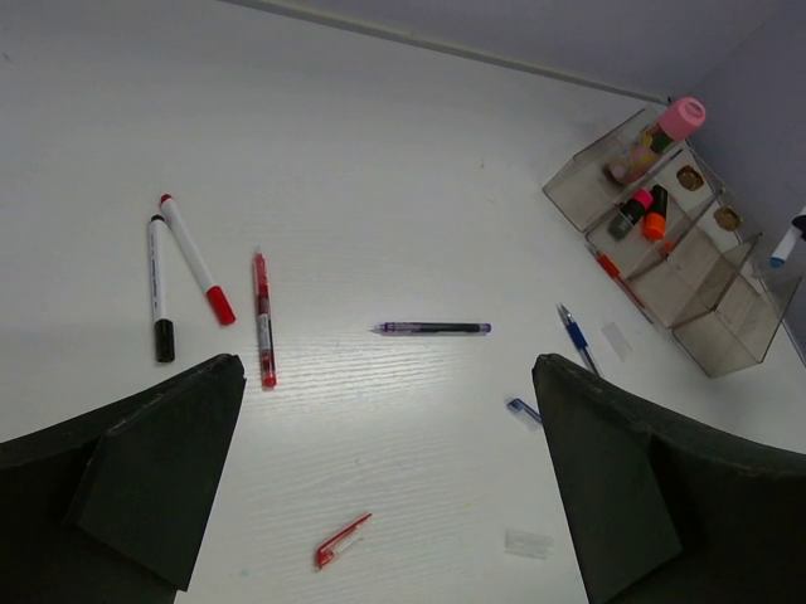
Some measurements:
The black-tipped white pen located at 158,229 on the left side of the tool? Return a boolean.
true
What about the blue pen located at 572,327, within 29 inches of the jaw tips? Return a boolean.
true
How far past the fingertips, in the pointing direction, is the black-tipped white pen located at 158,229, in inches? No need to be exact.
~8 inches
